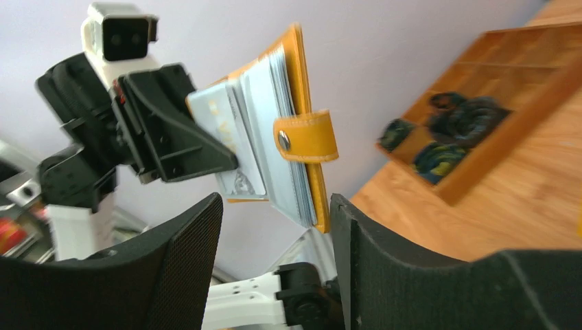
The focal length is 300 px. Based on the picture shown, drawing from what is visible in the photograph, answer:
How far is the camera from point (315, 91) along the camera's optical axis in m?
0.67

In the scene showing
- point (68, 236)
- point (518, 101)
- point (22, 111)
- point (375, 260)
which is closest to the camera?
point (375, 260)

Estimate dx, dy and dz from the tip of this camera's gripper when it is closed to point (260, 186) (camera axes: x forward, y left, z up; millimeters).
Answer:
(78, 15, 2)

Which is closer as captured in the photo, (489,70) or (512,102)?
(512,102)

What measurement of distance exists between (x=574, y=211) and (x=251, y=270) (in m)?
0.68

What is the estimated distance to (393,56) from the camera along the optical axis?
65.8cm

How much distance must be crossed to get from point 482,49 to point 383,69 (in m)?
0.22

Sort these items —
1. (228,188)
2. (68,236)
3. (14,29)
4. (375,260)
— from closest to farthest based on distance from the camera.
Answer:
(375,260) → (228,188) → (68,236) → (14,29)

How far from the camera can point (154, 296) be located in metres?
0.07

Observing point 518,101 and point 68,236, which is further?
point 518,101

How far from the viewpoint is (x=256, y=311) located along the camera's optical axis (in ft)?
1.39

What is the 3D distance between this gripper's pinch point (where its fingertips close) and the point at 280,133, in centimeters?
4.9

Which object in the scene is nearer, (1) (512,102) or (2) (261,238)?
(1) (512,102)

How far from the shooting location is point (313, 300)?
0.42 meters

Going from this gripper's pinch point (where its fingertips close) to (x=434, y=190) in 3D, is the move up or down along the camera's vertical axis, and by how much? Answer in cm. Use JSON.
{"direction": "down", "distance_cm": 2.5}

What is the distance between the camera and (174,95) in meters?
0.27

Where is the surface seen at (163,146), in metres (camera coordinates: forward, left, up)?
(0.259, 0.110, 0.014)

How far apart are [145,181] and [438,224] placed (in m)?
0.45

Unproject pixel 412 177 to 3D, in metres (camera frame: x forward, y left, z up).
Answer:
(0.605, -0.256, -0.028)

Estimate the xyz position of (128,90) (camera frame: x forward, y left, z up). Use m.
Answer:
(0.245, 0.134, 0.061)

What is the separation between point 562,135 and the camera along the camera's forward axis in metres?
0.42

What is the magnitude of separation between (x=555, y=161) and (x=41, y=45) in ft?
2.94

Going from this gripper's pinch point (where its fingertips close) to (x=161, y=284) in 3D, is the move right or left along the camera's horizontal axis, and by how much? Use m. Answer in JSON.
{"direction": "left", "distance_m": 0.028}

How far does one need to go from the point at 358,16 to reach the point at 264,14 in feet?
0.65

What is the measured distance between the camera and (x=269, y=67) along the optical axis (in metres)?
0.17

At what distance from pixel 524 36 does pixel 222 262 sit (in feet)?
2.76

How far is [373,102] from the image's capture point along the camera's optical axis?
689 millimetres
